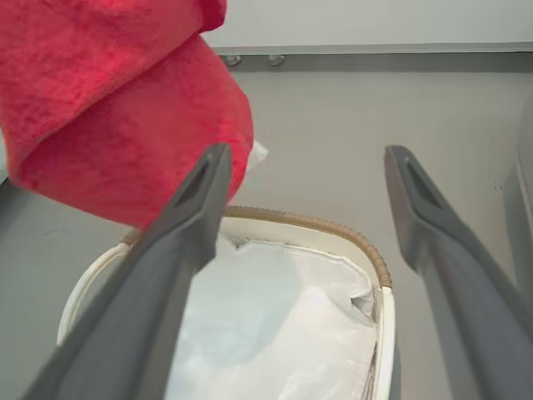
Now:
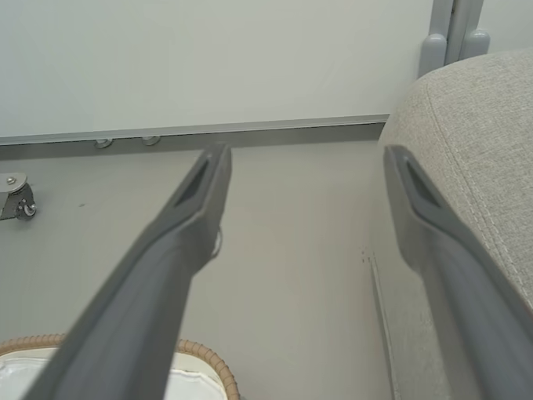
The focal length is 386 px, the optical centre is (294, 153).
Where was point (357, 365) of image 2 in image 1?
hidden
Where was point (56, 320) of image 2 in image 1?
hidden
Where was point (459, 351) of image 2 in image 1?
on the gripper
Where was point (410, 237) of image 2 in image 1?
on the gripper
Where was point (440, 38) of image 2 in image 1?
out of view
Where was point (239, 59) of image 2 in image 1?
out of view
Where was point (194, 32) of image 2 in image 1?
out of view
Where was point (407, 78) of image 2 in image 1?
out of view
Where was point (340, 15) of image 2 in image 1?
out of view
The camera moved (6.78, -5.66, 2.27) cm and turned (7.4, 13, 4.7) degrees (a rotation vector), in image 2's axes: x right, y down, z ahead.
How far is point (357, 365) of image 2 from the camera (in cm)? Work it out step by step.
In image 1: hidden, so can't triangulate
Depth by eye ~ 51.1 cm
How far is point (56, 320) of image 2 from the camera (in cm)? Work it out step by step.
In image 1: hidden, so can't triangulate
Depth by eye ~ 59.5 cm
